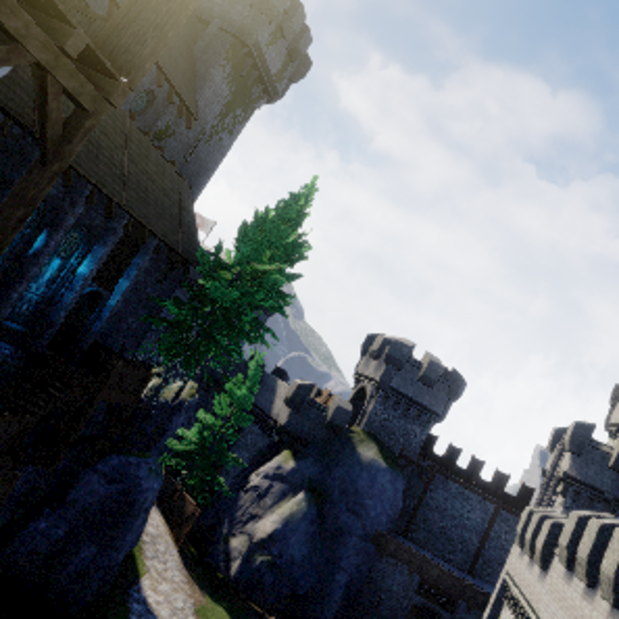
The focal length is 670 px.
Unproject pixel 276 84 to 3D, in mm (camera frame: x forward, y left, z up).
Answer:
(37326, 1817, 13016)

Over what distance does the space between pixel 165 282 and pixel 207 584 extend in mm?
16965

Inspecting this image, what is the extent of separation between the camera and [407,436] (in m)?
49.8

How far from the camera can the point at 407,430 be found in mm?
49783

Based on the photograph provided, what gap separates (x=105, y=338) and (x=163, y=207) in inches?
241

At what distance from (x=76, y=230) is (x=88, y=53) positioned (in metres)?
15.1

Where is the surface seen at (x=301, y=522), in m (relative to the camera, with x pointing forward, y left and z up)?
(42.77, 0.14, -12.34)

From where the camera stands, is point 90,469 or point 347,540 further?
point 347,540

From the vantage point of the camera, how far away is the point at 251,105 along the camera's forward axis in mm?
37490

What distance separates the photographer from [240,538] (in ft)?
142

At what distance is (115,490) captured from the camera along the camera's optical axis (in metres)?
27.9

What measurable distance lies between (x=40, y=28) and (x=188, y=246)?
22920mm

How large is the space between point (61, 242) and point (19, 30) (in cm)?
1617

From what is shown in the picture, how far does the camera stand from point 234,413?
4664 centimetres

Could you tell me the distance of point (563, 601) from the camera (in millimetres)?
22735

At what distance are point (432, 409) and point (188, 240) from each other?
81.8ft

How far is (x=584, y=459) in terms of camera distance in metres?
41.0

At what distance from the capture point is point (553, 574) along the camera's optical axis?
2548 cm

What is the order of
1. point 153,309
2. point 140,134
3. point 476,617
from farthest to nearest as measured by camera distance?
1. point 476,617
2. point 153,309
3. point 140,134

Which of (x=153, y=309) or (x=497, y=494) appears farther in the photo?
(x=497, y=494)

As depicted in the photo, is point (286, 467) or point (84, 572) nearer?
point (84, 572)

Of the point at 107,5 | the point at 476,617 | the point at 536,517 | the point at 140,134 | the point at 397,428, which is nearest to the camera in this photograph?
the point at 107,5

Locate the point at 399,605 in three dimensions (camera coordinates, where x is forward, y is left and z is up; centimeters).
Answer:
(4318, -579, -1753)
